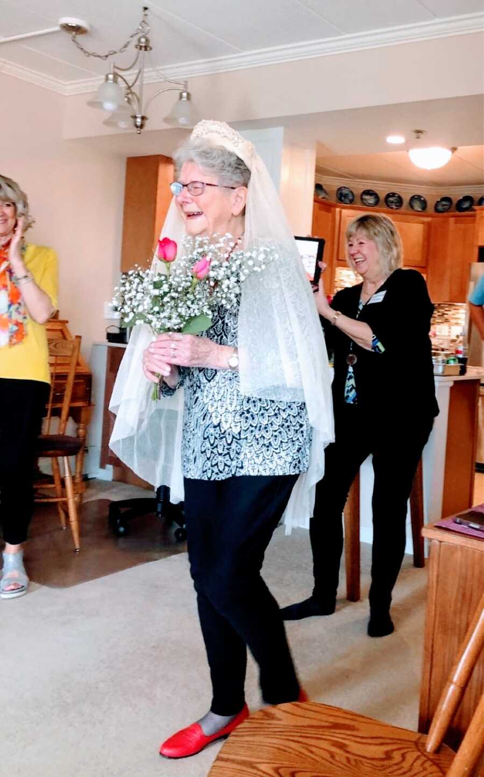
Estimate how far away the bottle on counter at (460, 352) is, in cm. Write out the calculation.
Edge pixels: (459, 334), (463, 375)
Real span: about 26.9 cm
Apparent span = sqrt((463 - 459)^2 + (375 - 334)^2) = 41 px
Focal length: about 730 px
Distance = focal length * real span / apparent span = 730 * 26.9 / 41 = 479.0 cm
